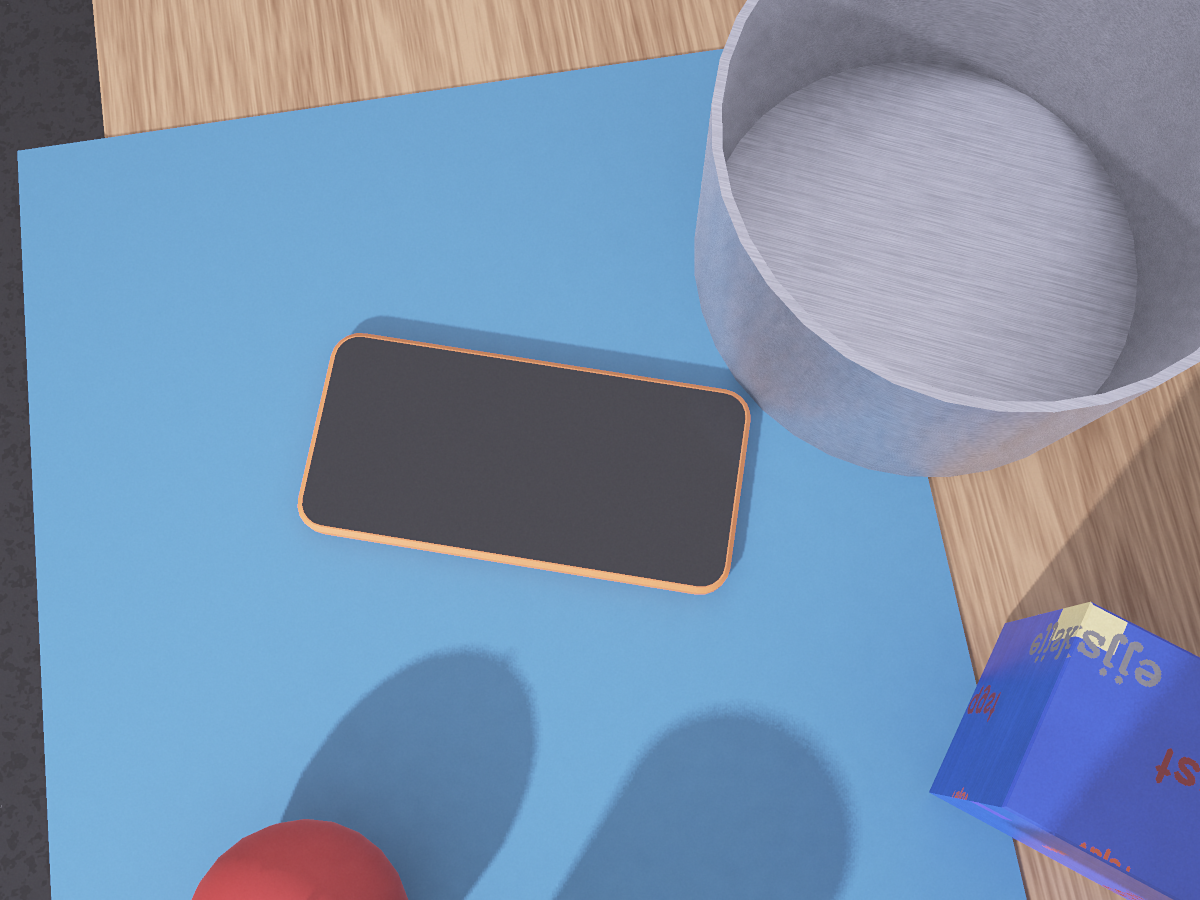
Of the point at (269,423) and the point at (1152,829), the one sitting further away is the point at (269,423).
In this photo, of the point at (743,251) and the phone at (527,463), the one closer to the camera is the point at (743,251).
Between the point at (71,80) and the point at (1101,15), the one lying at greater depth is the point at (71,80).
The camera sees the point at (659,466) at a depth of 15.6 inches.
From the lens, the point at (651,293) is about 16.5 inches away.
